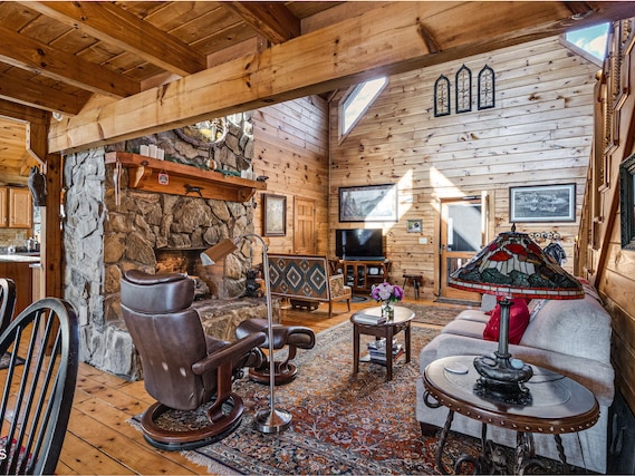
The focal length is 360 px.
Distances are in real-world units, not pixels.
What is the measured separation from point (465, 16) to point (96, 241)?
338 centimetres

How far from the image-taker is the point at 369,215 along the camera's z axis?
312 inches

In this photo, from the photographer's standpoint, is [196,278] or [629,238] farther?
[196,278]

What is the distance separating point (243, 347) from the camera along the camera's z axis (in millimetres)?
2252

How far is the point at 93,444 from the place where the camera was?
2.13 metres

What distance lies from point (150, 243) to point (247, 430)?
2189 millimetres

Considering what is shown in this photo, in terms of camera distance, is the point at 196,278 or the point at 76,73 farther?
the point at 196,278

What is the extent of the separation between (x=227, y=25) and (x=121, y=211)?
207 cm

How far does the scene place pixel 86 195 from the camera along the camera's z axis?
3466 millimetres

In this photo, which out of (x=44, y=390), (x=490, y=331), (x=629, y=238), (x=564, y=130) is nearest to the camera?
(x=44, y=390)

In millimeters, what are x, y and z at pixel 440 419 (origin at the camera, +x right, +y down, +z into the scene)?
(743, 1106, 2247)

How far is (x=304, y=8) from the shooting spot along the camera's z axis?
1.99 meters

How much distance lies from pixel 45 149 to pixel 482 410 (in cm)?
432

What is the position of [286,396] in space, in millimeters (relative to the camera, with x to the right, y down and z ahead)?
(-243, 1218, 2798)

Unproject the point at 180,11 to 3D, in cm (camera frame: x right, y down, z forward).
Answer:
(-80, -132, 209)

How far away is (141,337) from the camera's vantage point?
7.05ft

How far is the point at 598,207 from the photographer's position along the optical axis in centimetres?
298

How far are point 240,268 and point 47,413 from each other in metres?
3.96

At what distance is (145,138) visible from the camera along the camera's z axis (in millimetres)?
3694

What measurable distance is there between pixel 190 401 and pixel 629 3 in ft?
8.99

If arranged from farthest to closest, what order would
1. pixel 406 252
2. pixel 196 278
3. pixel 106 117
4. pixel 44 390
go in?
pixel 406 252 > pixel 196 278 > pixel 106 117 > pixel 44 390

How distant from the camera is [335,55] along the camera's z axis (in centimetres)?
191

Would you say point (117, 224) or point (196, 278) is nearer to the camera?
point (117, 224)
